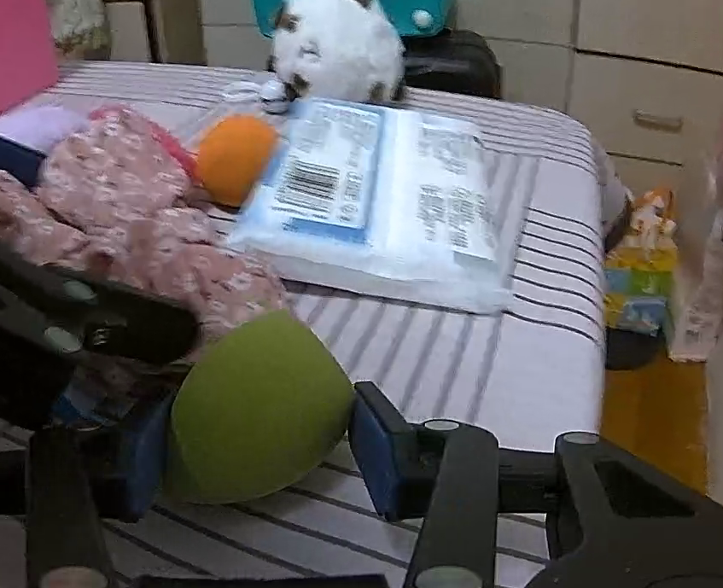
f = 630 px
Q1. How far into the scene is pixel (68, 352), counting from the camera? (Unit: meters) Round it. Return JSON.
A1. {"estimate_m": 0.10}

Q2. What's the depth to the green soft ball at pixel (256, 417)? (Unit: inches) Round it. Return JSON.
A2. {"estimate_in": 5}

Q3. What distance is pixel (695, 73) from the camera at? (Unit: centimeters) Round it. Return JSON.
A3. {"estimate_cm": 98}

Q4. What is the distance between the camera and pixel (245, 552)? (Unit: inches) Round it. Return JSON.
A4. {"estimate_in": 6}

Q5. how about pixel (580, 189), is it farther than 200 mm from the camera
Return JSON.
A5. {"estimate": true}

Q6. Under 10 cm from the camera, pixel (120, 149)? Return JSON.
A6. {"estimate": false}

